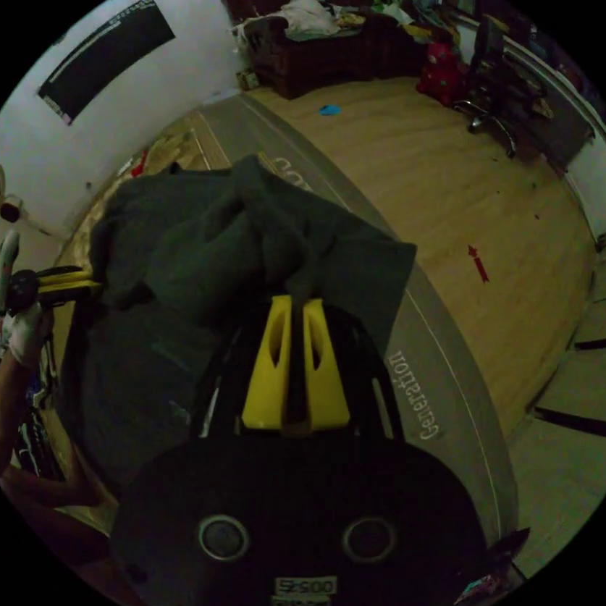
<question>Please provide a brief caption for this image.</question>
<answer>Yellow-fingered gripper at a dark cloth</answer>
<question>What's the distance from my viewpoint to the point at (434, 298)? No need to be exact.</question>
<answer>about 234 millimetres</answer>
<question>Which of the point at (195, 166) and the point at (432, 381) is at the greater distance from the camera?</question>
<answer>the point at (195, 166)</answer>
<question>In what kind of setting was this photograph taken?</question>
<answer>A dim indoor room with wood-look flooring</answer>
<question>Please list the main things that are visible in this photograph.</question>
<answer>The photograph shows a dark cloth, grippers with yellow fingers, a gloved hand, an office chair, a red item, dark wooden furniture and a small blue object.</answer>
